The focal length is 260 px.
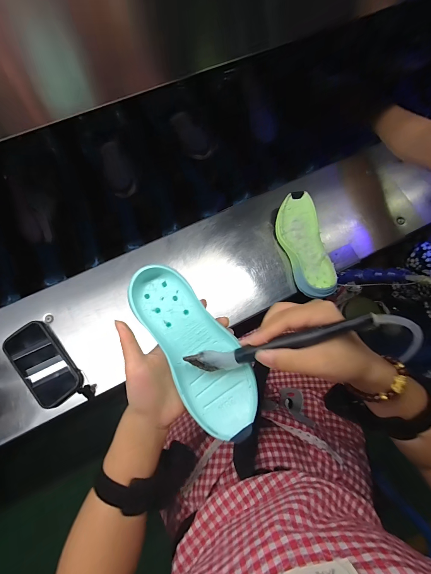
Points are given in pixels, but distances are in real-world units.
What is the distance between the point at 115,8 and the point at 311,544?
2.623 feet

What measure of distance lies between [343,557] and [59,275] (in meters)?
0.635

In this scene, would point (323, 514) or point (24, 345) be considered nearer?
point (323, 514)

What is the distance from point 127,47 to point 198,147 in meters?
0.227

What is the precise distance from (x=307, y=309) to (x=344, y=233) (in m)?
0.438

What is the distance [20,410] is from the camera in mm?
474

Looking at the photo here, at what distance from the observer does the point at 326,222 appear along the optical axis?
0.600 meters

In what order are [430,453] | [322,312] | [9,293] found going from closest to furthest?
[322,312]
[430,453]
[9,293]

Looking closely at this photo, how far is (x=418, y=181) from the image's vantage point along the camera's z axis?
2.022ft

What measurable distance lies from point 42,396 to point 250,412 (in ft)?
1.350

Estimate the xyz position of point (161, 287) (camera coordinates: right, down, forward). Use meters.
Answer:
(-0.061, 0.001, 0.294)

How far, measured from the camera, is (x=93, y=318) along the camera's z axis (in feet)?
1.715

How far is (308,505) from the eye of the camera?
23.7cm

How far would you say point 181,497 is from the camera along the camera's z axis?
0.353 m

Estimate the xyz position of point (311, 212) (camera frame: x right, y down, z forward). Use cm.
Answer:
(20.8, -16.3, 56.6)

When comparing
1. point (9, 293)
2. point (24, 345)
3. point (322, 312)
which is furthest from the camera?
point (9, 293)

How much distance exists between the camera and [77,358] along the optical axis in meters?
0.504

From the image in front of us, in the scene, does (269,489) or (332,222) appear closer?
(269,489)

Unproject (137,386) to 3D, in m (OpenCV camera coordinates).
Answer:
(-0.079, 0.100, 0.261)

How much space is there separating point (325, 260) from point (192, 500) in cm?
46.2

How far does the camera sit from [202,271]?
55.1cm

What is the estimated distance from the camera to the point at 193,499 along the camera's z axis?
344 mm

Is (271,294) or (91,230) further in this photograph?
(91,230)
